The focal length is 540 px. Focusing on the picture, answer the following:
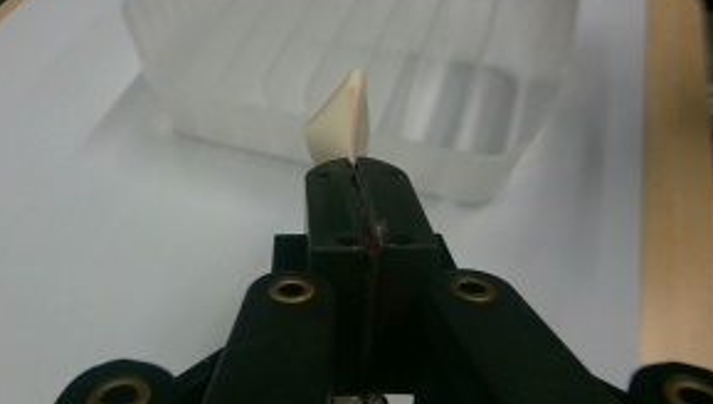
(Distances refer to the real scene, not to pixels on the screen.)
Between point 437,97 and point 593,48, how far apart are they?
126 mm

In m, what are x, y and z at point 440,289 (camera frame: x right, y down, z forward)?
(0.011, 0.012, 0.076)

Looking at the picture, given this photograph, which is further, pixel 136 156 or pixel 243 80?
pixel 136 156

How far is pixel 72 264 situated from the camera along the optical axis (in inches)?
11.25

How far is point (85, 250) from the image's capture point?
29.2 centimetres

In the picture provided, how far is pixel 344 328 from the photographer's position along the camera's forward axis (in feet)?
0.27

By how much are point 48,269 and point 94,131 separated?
10.5 centimetres

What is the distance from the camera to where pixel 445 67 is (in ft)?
1.23

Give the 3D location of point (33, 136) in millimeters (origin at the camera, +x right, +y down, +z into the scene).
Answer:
(-221, -44, 343)

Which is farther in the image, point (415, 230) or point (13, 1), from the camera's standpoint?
point (13, 1)

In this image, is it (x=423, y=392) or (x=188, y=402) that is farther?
(x=423, y=392)

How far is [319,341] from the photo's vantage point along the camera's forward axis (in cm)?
6.3

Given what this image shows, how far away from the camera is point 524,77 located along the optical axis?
1.194ft

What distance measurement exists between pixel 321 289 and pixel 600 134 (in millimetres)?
319

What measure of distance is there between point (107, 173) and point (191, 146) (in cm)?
5.5

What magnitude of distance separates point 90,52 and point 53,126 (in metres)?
0.08

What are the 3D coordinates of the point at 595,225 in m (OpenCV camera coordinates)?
(0.129, 0.013, 0.307)

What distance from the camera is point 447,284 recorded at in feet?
0.25

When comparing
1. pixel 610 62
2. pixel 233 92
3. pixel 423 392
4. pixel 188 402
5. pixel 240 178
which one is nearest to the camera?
pixel 188 402

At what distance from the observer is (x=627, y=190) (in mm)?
321

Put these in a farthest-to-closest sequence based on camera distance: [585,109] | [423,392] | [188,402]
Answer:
1. [585,109]
2. [423,392]
3. [188,402]

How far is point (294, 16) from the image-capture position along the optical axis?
33.5 cm

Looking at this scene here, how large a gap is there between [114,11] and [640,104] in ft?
1.32
